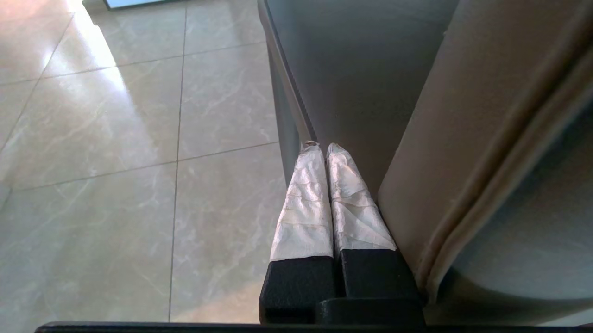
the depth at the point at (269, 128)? Around 101.5 cm.
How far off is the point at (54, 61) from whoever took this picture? Around 134.2 cm.
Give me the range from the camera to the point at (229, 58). Around 129.0 cm.
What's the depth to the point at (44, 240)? Around 80.9 cm.
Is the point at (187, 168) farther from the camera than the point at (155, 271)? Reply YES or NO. YES.
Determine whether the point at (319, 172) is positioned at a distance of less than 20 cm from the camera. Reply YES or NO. YES.
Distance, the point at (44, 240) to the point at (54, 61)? Around 96.2 cm.
